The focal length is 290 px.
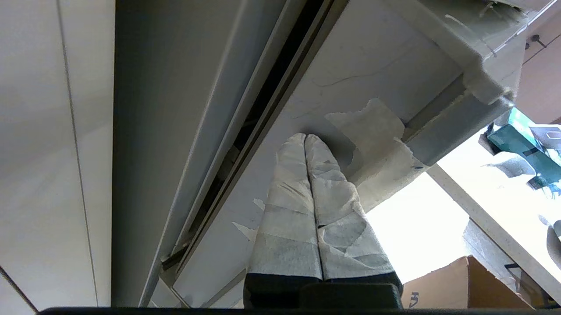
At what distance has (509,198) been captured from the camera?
2.515ft

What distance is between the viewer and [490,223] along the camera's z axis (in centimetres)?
68.9

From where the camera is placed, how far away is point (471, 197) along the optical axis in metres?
0.710

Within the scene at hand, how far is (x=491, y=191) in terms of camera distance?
752mm
